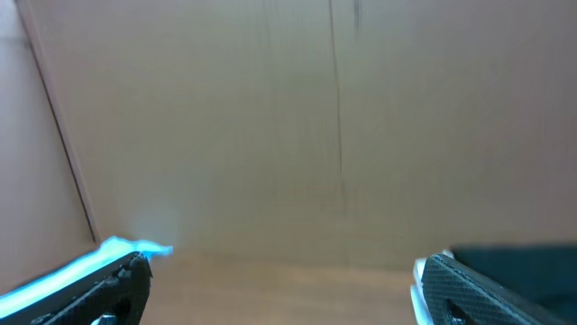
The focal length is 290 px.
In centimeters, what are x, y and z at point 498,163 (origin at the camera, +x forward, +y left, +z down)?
(51.5, -37.7, 0.5)

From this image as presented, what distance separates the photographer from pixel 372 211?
615mm

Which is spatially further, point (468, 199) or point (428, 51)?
point (468, 199)

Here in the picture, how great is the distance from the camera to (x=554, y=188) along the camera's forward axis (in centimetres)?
49.6

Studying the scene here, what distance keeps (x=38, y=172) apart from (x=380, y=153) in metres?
0.97

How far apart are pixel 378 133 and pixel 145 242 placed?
75.0 centimetres

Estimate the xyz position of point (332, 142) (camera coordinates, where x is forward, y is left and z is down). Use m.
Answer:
(0.607, -0.096, -0.039)

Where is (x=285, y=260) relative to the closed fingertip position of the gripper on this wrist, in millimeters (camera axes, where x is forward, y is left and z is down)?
(628, 1, 210)

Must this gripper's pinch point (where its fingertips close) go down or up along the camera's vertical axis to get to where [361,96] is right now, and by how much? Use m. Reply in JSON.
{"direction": "up", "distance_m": 0.160}

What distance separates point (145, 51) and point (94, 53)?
6.95 inches

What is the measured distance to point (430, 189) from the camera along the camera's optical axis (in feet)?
1.85

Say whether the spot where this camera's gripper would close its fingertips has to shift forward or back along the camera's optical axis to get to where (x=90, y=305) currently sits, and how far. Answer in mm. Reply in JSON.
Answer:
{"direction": "back", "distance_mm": 27}

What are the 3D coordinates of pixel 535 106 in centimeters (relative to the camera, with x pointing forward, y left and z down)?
(47.5, -41.1, -9.1)

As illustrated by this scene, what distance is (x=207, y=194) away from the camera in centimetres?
75.5

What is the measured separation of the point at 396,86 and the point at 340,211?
282 mm

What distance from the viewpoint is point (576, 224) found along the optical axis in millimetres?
498

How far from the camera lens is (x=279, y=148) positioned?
2.139 feet

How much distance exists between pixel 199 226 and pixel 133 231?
0.851 feet

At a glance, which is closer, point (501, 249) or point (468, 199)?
point (501, 249)

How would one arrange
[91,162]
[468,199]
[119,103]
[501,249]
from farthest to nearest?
[91,162]
[119,103]
[468,199]
[501,249]

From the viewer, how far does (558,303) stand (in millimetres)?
318

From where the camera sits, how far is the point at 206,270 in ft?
2.38

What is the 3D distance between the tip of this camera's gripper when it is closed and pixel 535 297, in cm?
40.1

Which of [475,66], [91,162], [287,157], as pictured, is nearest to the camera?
[475,66]

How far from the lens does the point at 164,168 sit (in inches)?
30.90

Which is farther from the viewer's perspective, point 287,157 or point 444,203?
point 287,157

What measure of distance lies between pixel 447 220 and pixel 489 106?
0.738 ft
